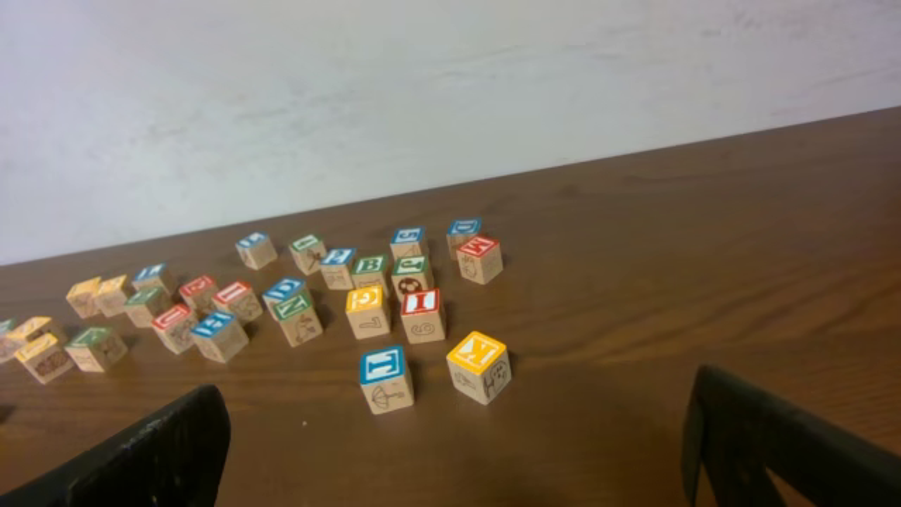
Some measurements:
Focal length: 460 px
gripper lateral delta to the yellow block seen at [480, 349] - Right 22 mm
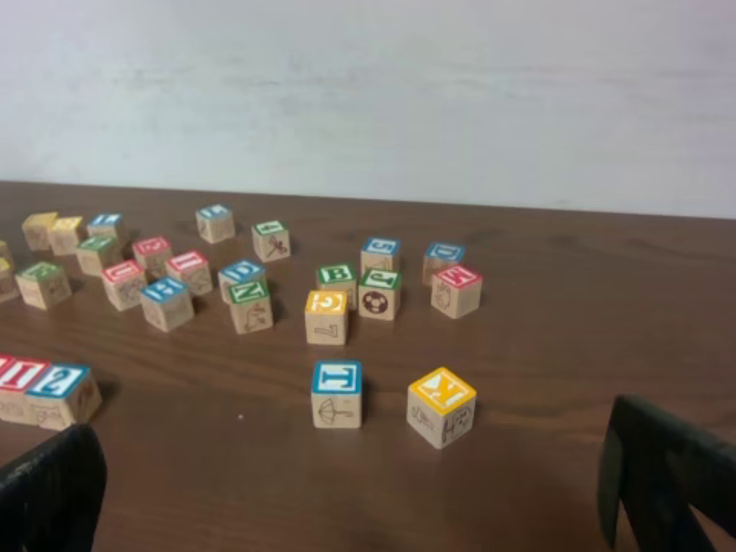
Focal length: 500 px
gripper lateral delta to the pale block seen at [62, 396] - Left 171 mm
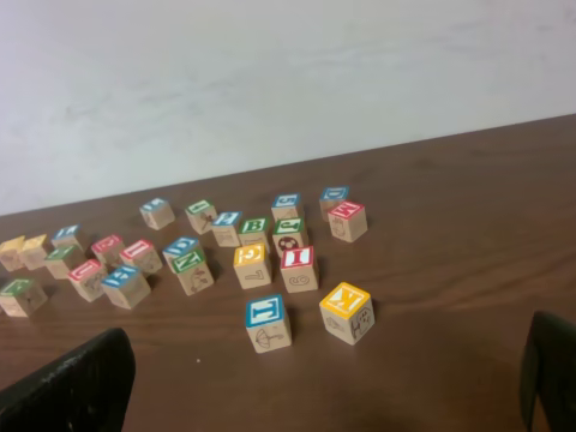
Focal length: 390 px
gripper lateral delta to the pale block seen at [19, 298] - Left 317 mm
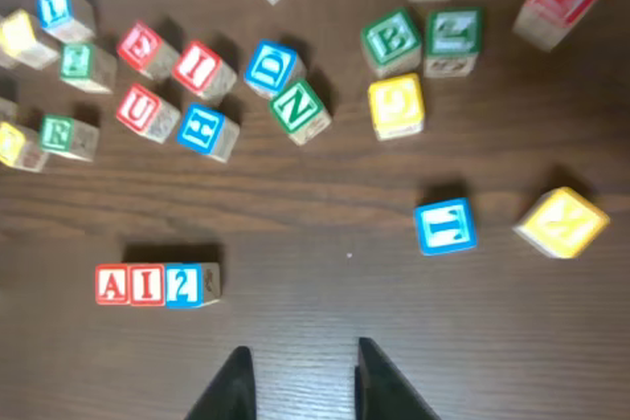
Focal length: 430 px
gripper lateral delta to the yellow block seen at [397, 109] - Right 65 mm
